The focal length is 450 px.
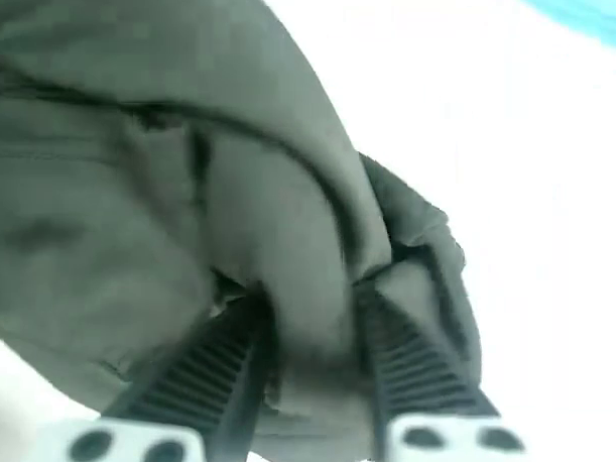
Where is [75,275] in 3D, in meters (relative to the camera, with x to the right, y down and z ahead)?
(-0.071, 0.014, 0.142)

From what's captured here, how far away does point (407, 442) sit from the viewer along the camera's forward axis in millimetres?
74

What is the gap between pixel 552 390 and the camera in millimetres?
190

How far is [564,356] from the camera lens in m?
0.183

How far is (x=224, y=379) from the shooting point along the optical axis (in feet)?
0.304

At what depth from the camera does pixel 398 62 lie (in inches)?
5.64

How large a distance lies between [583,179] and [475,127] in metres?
0.043

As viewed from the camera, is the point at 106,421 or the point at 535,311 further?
the point at 535,311

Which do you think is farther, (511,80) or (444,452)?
(511,80)

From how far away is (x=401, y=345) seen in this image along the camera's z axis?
0.101 metres

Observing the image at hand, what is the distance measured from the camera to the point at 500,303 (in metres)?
0.175

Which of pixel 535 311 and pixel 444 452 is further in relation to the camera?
pixel 535 311

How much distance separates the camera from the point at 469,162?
155 millimetres

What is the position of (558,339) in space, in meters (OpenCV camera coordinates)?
(0.100, 0.044, 0.181)

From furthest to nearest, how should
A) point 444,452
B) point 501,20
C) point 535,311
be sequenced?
point 535,311 > point 501,20 > point 444,452

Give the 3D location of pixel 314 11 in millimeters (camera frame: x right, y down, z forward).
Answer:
(2, -66, 139)

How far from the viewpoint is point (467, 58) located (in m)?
0.142

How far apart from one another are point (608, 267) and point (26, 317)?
0.660 feet

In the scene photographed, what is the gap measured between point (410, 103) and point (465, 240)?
5.4 centimetres

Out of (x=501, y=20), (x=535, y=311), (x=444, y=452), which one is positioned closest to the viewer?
(x=444, y=452)

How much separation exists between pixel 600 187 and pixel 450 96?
0.209 ft

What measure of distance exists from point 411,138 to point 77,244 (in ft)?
0.366

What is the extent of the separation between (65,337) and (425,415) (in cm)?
11.6
